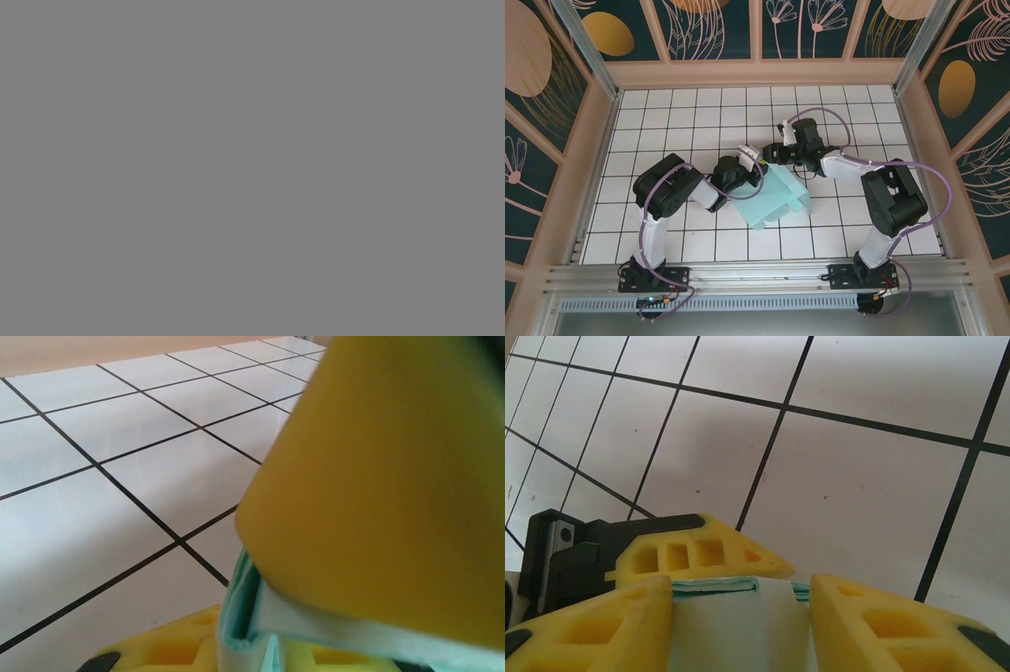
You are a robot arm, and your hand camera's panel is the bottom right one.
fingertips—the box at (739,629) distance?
0.016 m
